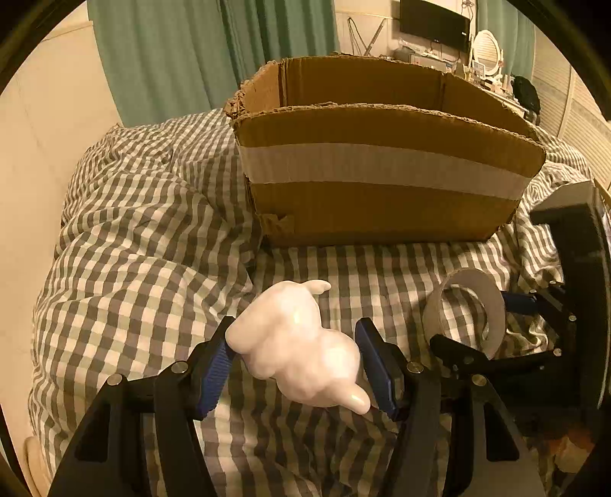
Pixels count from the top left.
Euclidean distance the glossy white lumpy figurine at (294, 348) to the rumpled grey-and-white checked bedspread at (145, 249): 6.7 inches
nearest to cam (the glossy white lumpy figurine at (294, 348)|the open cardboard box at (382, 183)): the glossy white lumpy figurine
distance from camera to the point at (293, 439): 5.5 inches
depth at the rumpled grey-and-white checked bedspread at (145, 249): 7.1 inches
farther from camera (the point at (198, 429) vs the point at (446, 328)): the point at (446, 328)
